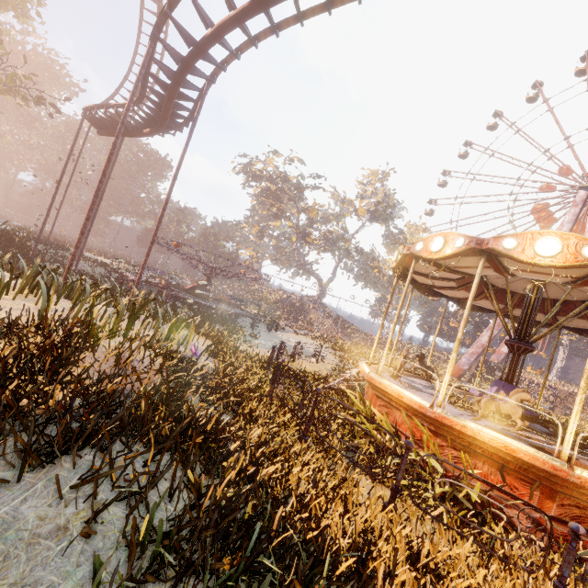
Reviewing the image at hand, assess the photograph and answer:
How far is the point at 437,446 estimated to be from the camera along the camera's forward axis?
19.4 ft

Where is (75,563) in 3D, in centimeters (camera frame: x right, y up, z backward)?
(-133, -164, -179)

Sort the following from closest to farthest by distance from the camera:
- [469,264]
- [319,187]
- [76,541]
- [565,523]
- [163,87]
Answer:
[76,541], [565,523], [469,264], [163,87], [319,187]

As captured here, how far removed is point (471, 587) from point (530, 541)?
9.70ft

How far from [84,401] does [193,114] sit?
14.4 meters

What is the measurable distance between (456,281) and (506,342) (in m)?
2.18

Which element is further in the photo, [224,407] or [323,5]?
[323,5]

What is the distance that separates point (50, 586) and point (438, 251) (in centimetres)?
745

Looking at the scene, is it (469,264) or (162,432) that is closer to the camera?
(162,432)

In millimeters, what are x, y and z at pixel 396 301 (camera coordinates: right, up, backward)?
(27570, -2102, -79125)

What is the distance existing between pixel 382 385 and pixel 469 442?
2010mm

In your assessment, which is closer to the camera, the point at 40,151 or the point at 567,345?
the point at 40,151

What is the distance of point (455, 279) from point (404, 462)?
249 inches

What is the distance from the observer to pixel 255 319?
2056 centimetres

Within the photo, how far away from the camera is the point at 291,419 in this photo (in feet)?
25.2

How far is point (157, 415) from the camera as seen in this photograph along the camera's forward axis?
11.8 ft

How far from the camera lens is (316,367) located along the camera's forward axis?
14.3m

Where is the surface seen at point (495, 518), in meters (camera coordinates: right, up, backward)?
(3.55, -3.96, -5.18)

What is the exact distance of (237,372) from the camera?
8.95m

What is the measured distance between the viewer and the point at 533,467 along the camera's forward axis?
4852mm

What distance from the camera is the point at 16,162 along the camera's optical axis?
71.1 metres

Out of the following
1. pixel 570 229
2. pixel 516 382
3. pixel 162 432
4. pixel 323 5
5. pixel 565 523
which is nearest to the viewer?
pixel 162 432

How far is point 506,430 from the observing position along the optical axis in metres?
6.77
